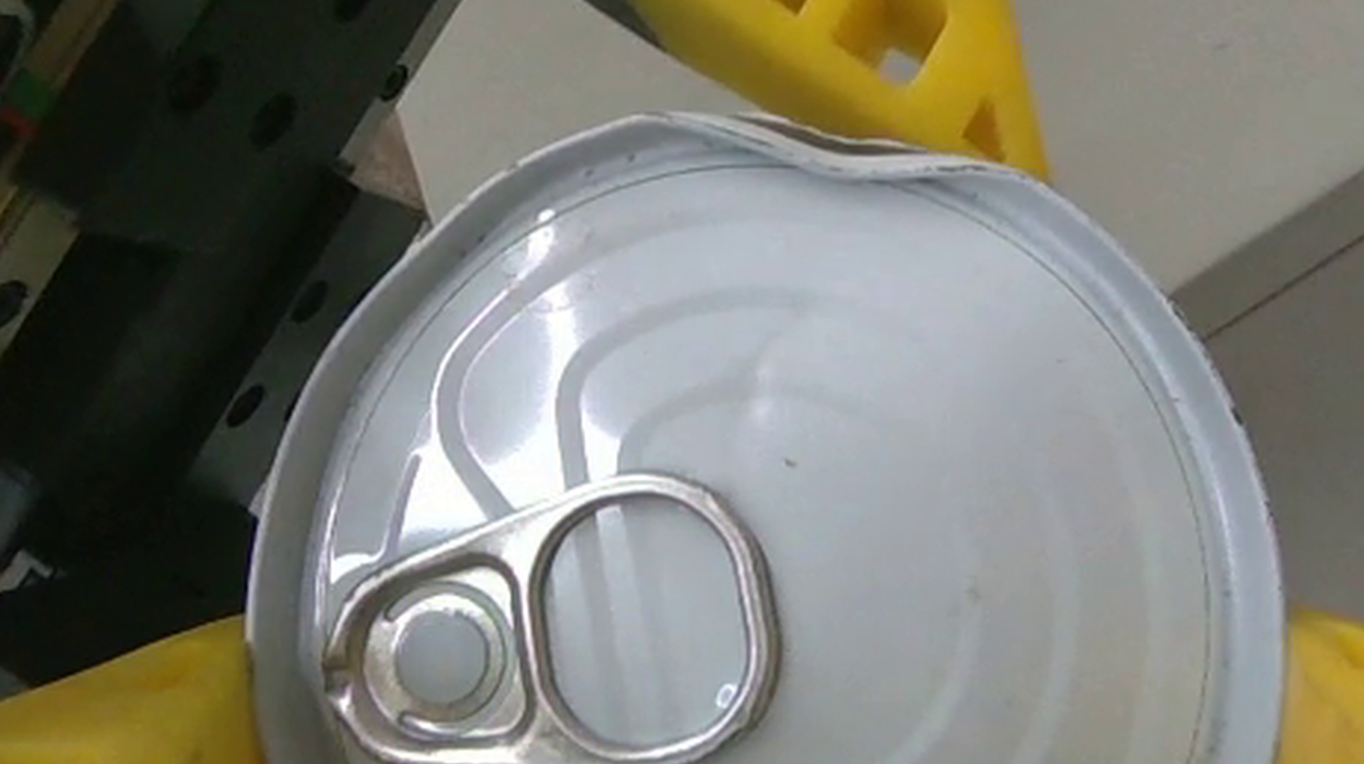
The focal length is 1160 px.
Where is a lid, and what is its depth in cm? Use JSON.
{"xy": [969, 440], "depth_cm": 8.8}
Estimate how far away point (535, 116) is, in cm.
28.7
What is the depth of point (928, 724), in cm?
8.3
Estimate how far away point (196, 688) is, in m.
0.08
